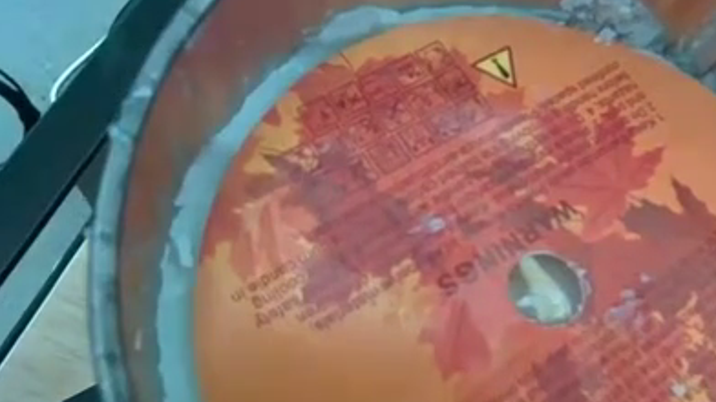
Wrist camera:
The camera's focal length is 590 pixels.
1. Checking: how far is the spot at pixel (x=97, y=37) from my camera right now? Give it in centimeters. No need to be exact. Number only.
132
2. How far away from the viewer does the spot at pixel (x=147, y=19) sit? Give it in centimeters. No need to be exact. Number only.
12
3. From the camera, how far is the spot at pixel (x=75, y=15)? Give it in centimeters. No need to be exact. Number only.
133
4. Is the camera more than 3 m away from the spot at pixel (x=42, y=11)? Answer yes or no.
no
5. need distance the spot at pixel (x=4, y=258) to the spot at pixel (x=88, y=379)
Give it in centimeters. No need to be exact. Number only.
3
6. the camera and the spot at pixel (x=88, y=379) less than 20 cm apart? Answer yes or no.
yes
